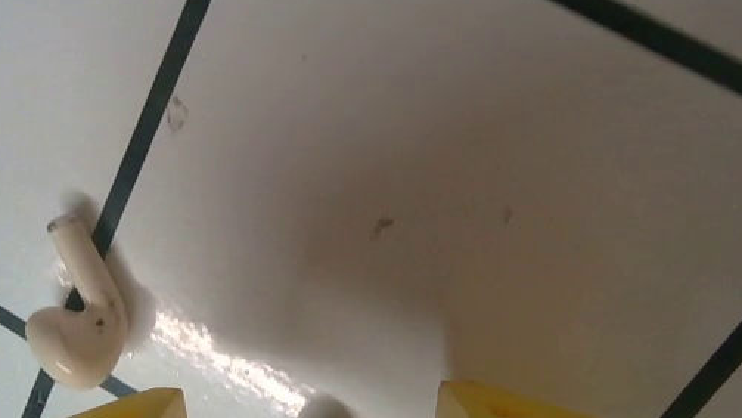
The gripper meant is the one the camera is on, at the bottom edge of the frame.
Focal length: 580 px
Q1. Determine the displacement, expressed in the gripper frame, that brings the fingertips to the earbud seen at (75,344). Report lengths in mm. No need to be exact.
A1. 41 millimetres left, 3 millimetres up and 13 millimetres forward.

